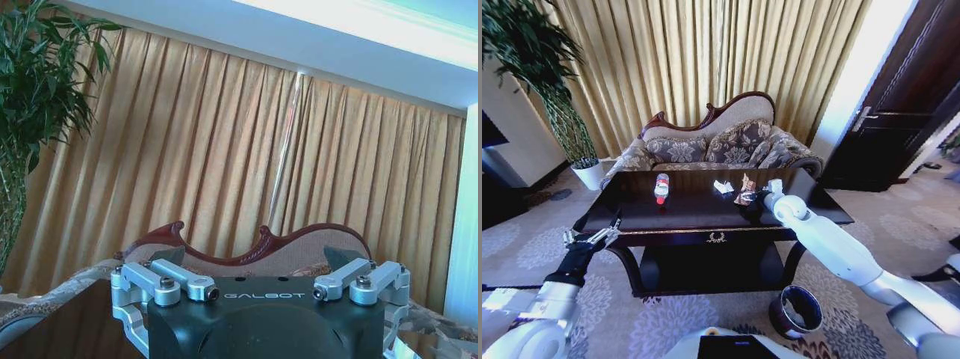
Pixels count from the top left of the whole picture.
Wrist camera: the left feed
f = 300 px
* **pixel (x=218, y=18) depth:** 6 ft.
* **measured depth of the curtains at pixel (x=299, y=165):** 9 ft.
* **pixel (x=146, y=11) depth from viewpoint:** 7 ft.
* **farther-by pixel (x=390, y=137) vs pixel (x=339, y=30):** 3 ft.
* **measured distance the curtains at pixel (x=299, y=165) to pixel (x=390, y=137):** 3 ft.
* **camera-to-pixel (x=249, y=179) distance:** 8 ft.
* **pixel (x=78, y=86) z distance from camera:** 8 ft.
